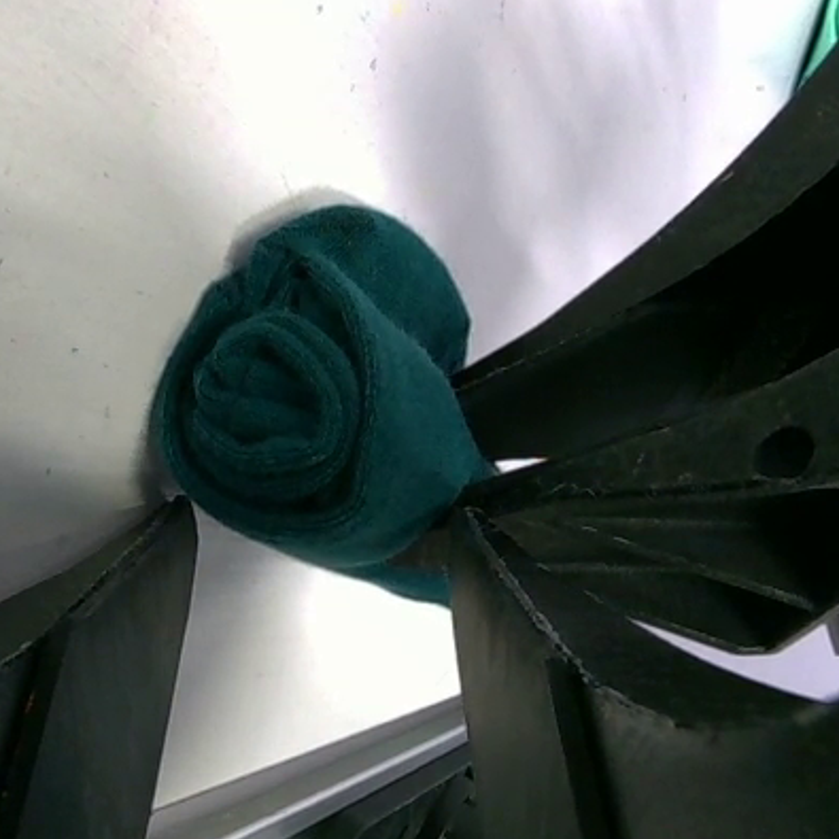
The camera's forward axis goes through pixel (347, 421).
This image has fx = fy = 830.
Where is the socks located with respect to the camera? Answer as x, y, z in cm, with axes x right, y up, z forward. (-0.4, 0.2, 12.3)
